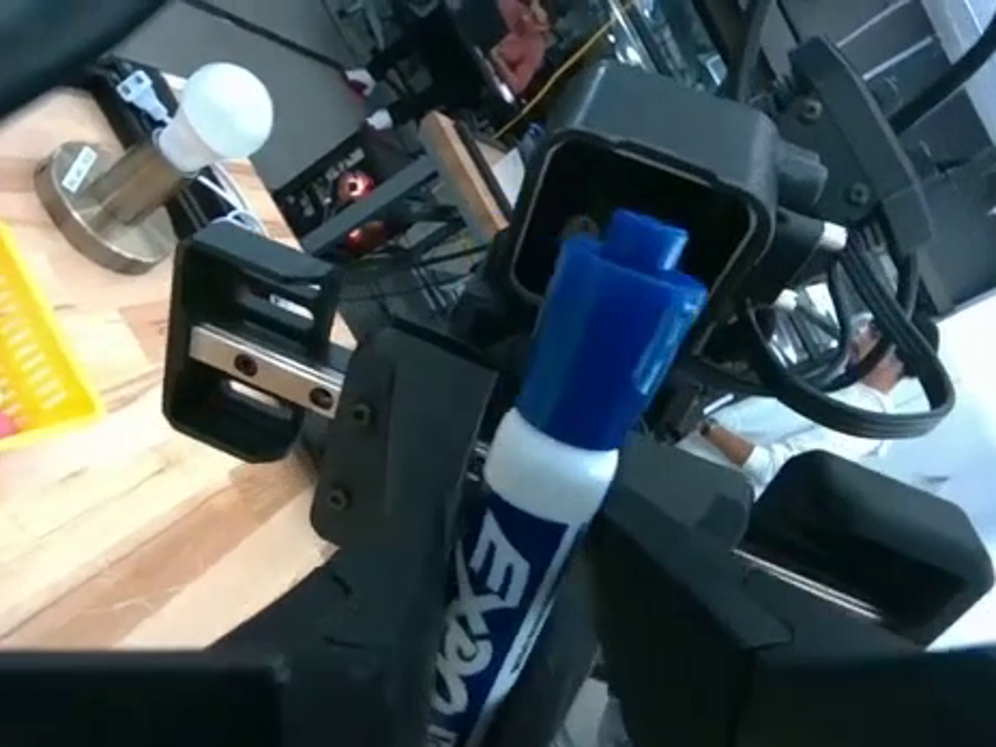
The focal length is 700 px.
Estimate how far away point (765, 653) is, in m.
0.057
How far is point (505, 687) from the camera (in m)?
0.102
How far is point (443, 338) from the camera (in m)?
0.155
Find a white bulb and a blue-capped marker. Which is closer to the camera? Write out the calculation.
White bulb: at (220, 127), depth ≈ 44.0 cm
Blue-capped marker: at (625, 303), depth ≈ 7.9 cm
Compare the depths: 7.9 < 44.0
Closer: blue-capped marker
